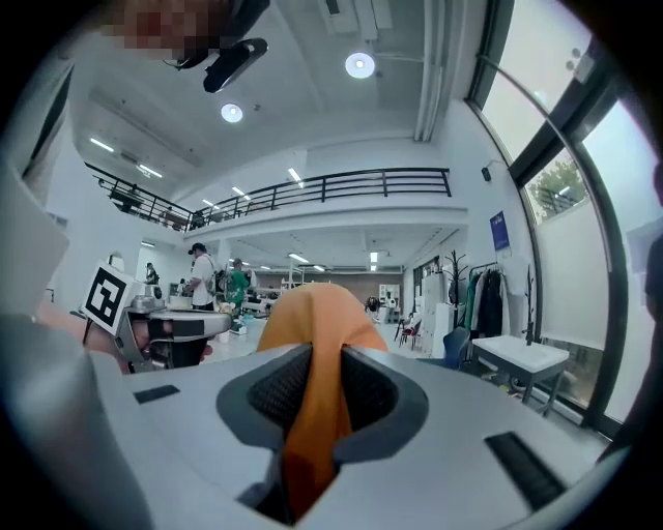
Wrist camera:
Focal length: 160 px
Prompt: what is distance of the point at (x=340, y=206) to the camera
In centimetres, please. Leave out the unit.
Response: 269

Prompt: what is distance of the point at (x=443, y=226) to the camera
In centimetres, please. Leave out the unit.
Response: 237

Prompt: what is distance of the point at (x=349, y=150) to the camera
In centimetres, please. Leave out the unit.
Response: 330

Prompt: what is distance of the point at (x=419, y=198) to the camera
In centimetres, please. Leave out the unit.
Response: 236

Prompt: what is distance of the point at (x=455, y=361) to the camera
In centimetres, please. Leave out the unit.
Response: 115

